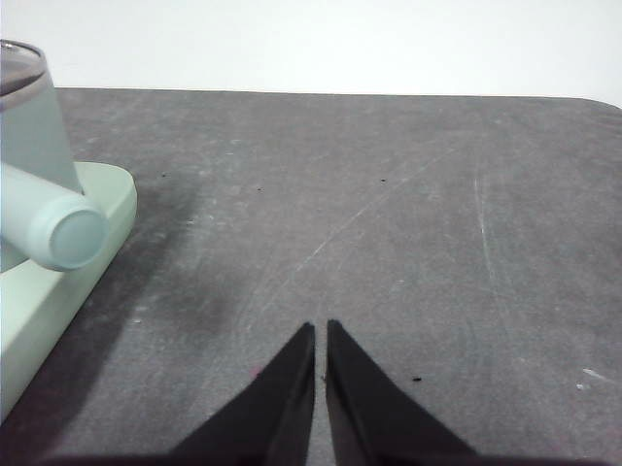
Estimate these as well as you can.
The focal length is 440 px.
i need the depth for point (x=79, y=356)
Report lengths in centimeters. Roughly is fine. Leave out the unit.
26

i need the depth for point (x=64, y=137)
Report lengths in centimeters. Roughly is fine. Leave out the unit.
27

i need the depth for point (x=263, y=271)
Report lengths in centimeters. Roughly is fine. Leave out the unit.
32

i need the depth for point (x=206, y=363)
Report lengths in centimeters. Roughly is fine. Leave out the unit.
25

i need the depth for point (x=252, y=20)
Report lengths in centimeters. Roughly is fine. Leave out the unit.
63

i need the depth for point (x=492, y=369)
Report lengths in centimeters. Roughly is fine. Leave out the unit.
25

